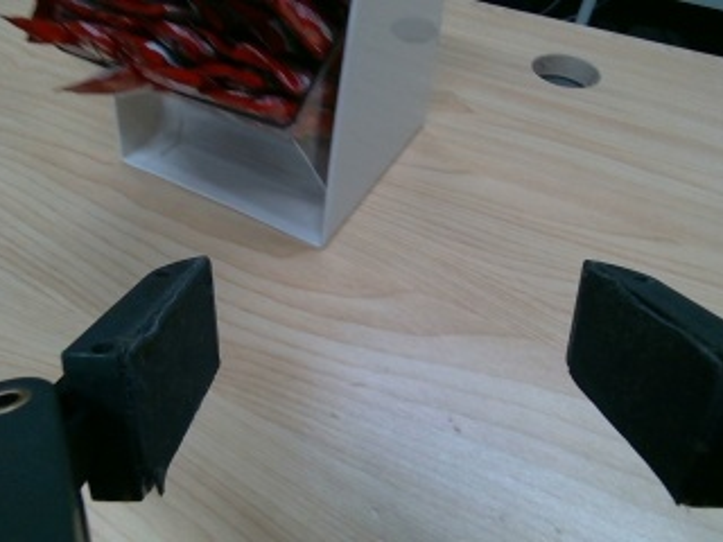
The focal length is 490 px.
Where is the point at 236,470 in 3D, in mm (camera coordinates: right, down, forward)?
(-46, 73, 177)

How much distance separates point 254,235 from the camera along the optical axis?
0.25 m

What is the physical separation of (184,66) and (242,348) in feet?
0.37

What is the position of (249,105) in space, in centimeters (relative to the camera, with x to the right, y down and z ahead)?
(-3.9, -5.8, 16.9)

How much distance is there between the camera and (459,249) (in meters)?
0.25

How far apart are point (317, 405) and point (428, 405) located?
0.04 metres

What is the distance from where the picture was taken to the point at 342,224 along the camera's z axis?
0.833ft

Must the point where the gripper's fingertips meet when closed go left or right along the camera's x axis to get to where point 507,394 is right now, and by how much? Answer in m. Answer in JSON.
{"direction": "right", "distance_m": 0.052}

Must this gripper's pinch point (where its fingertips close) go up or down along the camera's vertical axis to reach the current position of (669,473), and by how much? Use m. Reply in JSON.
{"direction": "down", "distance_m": 0.024}

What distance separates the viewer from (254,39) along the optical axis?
0.18 metres

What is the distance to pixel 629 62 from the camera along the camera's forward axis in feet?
1.25

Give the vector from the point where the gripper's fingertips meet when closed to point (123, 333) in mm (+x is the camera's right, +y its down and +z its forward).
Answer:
(-41, 2, -43)

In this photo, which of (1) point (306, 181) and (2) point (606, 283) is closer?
(2) point (606, 283)

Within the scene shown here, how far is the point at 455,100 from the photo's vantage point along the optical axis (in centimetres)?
33.6

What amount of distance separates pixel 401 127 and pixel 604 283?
0.21 metres

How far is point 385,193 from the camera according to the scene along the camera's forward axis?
27.4cm

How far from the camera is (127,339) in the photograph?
0.07m

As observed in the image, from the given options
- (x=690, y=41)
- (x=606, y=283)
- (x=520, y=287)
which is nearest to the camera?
(x=606, y=283)

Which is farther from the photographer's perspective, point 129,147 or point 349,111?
point 129,147

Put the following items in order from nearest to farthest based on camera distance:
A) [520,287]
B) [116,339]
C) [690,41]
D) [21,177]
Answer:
1. [116,339]
2. [520,287]
3. [21,177]
4. [690,41]

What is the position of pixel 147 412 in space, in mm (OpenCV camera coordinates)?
(-31, 20, 70)

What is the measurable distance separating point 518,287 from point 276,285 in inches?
4.50

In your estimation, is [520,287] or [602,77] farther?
[602,77]

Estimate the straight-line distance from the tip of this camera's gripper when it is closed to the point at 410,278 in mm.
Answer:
124

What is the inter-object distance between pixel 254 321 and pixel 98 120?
0.19 m

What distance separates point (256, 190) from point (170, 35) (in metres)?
0.10

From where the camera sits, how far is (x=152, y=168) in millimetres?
277
